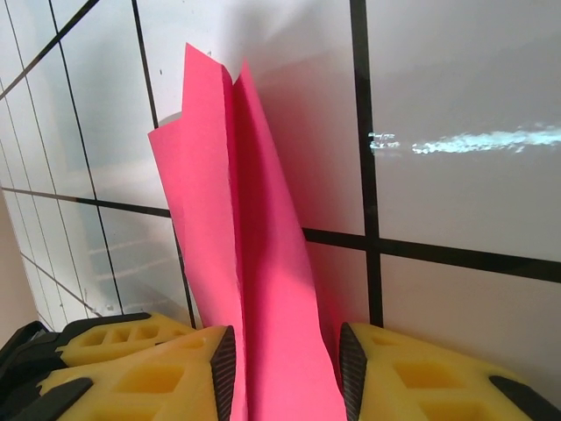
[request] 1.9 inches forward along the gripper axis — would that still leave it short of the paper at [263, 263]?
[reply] No.
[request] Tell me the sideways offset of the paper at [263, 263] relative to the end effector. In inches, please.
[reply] 0.3 inches to the left.
